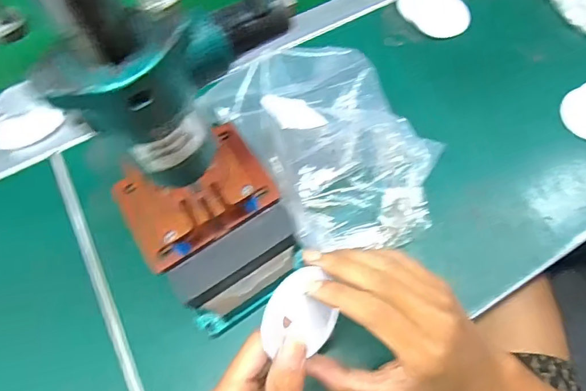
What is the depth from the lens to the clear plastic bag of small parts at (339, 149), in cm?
42.7
